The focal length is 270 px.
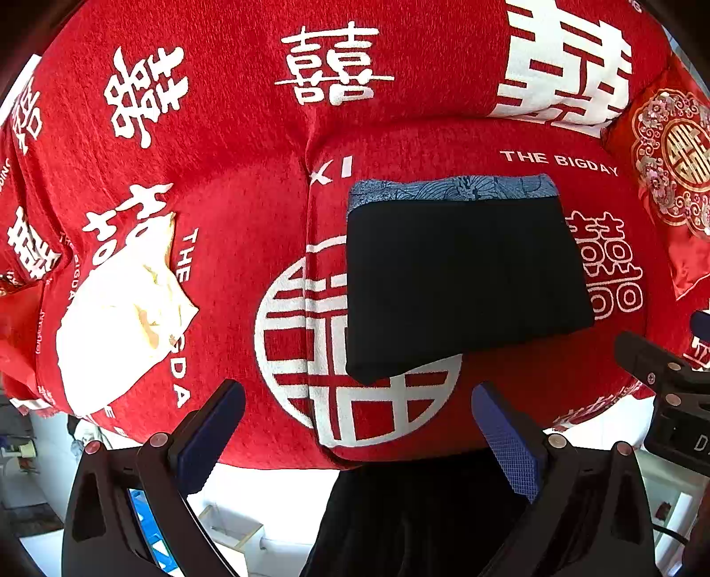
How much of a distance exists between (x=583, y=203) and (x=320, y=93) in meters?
0.457

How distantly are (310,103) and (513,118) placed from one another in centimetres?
37.8

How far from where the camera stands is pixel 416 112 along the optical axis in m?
0.368

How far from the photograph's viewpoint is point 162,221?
43.2cm

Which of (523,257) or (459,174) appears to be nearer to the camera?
(523,257)

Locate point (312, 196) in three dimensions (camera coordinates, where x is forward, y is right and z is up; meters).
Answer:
(0.426, -0.074, 0.176)

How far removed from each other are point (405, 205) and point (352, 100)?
22.7 cm

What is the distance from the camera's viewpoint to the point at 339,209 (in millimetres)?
392

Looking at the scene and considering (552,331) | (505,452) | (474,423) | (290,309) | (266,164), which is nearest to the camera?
(505,452)

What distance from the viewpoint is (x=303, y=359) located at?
34.1 cm

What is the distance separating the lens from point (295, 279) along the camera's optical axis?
0.375 metres

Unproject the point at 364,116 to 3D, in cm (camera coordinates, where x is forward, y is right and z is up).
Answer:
(38.0, 1.2, 30.9)

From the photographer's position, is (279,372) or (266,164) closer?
(279,372)

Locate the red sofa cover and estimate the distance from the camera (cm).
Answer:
(249, 213), 40.9 cm

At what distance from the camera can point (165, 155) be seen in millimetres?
359

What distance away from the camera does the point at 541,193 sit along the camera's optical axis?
9.77 inches

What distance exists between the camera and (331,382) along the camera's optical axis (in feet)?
1.094

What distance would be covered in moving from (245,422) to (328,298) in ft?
0.681
